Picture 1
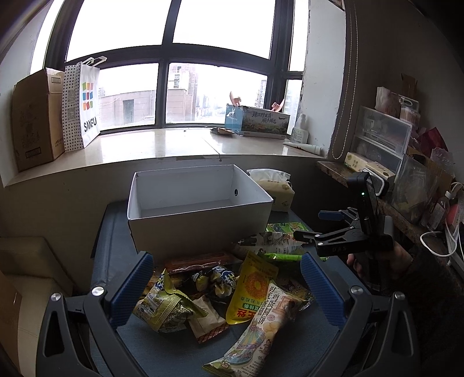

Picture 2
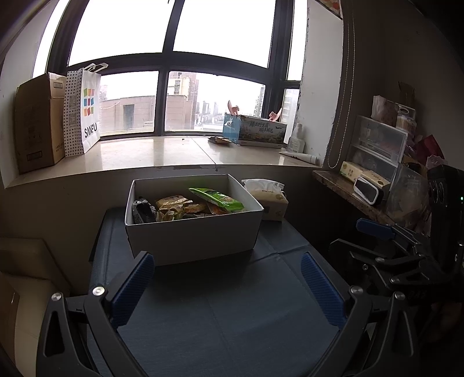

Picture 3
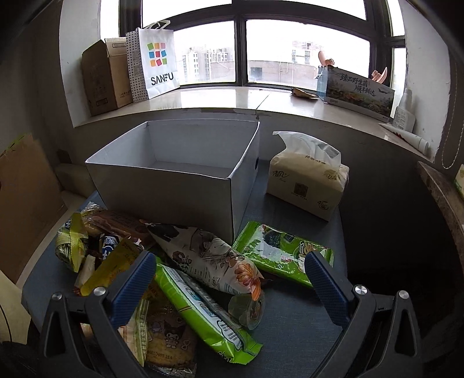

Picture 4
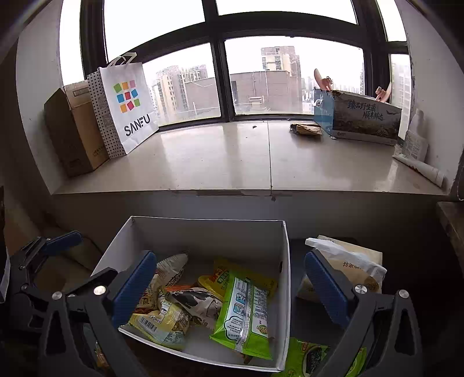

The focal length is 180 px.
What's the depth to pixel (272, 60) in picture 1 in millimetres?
Pixel (272, 60) in picture 1 sits about 888 mm away.

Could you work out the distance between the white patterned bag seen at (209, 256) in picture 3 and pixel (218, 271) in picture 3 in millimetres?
They're about 21 mm apart.

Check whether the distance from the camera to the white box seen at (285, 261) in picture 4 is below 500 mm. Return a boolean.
true

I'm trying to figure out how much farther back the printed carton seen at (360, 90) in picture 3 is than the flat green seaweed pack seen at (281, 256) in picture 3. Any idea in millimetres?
205 mm, approximately.

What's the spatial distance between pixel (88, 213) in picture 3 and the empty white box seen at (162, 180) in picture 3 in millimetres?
approx 196 mm

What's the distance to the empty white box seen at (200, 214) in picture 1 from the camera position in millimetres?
Looks like 318 mm.

